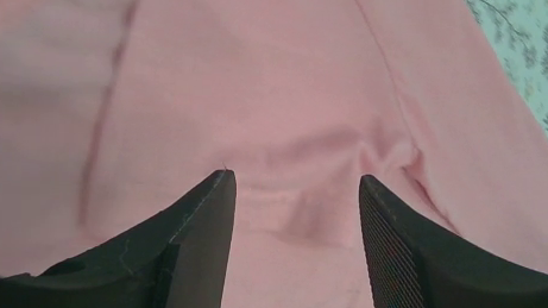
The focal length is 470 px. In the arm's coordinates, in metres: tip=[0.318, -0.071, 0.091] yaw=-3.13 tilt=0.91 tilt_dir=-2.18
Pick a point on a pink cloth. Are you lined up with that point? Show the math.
Pink cloth: at (233, 4)
Where the gripper would land if it went straight down: (193, 142)
Error right in the picture ≈ 0.020 m
Error up in the picture ≈ 0.061 m
Picture right, in the arm's axes = (cos(yaw), sin(yaw)) = (cos(-3.13), sin(-3.13)) = (-1.000, -0.012)
Picture up, in the arm's axes = (-sin(yaw), cos(yaw)) = (0.012, -1.000)
Move = error right × picture right + error up × picture up = 0.020 × (-1.000, -0.012) + 0.061 × (0.012, -1.000) = (-0.019, -0.061) m
New position = tip + move = (0.318, -0.071) + (-0.019, -0.061) = (0.299, -0.132) m
Distance to move = √((-0.019)² + (-0.061)²) = 0.064 m
Lined up (within 0.02 m)? 0.064 ≥ 0.02, so no
